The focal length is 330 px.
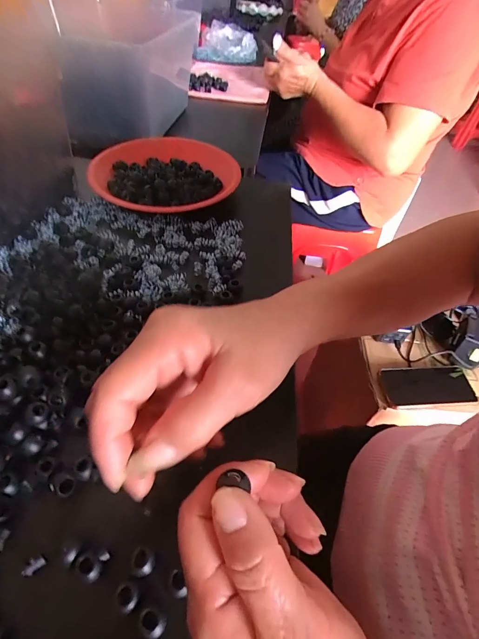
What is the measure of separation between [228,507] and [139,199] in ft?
1.18

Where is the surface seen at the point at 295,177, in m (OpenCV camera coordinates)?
(0.141, -0.357, 0.830)

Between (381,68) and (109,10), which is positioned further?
(109,10)

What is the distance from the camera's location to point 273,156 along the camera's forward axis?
0.82 meters

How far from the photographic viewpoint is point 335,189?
2.615 feet

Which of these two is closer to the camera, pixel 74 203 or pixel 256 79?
pixel 74 203

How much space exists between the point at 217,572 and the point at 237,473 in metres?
0.04

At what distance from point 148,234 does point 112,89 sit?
0.26 meters

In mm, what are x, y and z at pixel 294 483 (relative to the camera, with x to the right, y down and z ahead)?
(28, 84, 169)

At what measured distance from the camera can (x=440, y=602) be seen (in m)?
0.23

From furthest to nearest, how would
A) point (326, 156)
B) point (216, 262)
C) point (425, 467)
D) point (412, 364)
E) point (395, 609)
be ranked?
point (326, 156), point (412, 364), point (216, 262), point (425, 467), point (395, 609)

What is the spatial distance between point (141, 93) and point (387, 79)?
47.9 cm

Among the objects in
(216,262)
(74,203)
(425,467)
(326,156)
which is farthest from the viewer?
(326,156)

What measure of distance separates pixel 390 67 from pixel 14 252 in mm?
733

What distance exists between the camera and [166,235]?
1.259 ft

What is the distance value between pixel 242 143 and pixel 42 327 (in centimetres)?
70.8

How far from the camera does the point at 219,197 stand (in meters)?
0.40

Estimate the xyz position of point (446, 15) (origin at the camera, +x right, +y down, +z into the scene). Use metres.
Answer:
(0.370, -0.544, 0.591)

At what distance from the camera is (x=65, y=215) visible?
391mm

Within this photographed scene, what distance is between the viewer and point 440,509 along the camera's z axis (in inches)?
10.03

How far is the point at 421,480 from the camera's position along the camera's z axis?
28.4cm

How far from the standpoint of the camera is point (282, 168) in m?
0.83

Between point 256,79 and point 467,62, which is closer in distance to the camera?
point 467,62
